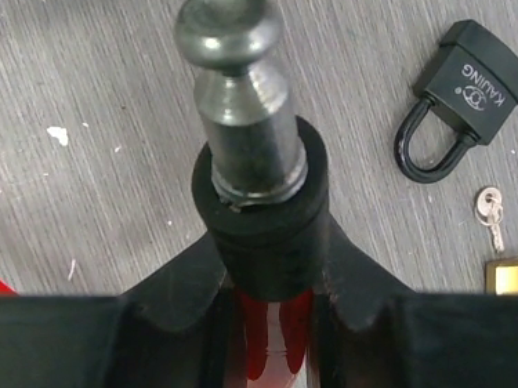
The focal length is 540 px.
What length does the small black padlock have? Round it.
The maximum extent of the small black padlock is roughly 9 cm.
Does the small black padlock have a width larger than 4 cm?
yes
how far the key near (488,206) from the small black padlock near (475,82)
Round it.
The key near (488,206) and the small black padlock near (475,82) are 8 cm apart.
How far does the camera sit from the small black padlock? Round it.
The depth of the small black padlock is 29 cm.
